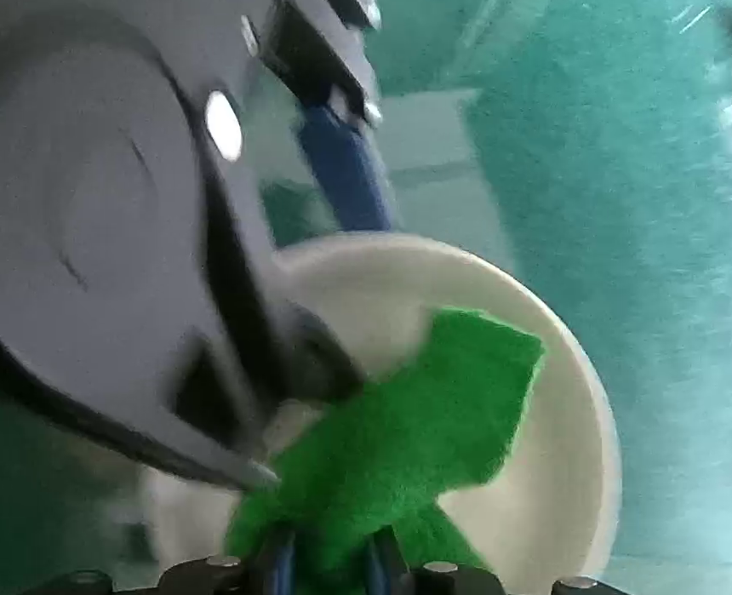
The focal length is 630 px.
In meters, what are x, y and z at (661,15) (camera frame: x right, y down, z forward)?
(0.170, -0.167, 0.315)

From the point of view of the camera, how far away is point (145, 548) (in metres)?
0.180

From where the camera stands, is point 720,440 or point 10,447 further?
point 720,440

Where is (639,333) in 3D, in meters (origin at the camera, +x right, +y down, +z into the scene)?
(0.114, 0.012, 0.249)

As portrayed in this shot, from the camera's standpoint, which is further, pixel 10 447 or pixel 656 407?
pixel 656 407

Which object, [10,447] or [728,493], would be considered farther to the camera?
[728,493]

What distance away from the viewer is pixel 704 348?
25.6 cm

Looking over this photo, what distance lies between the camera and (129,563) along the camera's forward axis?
177mm

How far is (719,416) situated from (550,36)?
0.192 metres

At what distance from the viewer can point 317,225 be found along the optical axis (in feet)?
0.747

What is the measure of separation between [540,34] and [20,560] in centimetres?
30.7

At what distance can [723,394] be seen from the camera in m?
0.253

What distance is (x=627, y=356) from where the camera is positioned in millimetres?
245

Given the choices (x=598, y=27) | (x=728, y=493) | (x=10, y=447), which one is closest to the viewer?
(x=10, y=447)

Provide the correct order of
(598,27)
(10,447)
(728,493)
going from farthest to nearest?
(598,27) > (728,493) > (10,447)

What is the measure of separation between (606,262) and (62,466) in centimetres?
22.0

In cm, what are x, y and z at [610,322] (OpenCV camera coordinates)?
(9.9, 0.8, 24.7)

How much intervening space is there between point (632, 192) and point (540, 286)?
0.073m

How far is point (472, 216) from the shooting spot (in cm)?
24.4

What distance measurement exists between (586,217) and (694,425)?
10.0 centimetres

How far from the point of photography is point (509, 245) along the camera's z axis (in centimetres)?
24.4

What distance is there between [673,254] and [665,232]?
1.1 centimetres

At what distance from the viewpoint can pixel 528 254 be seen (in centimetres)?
24.5
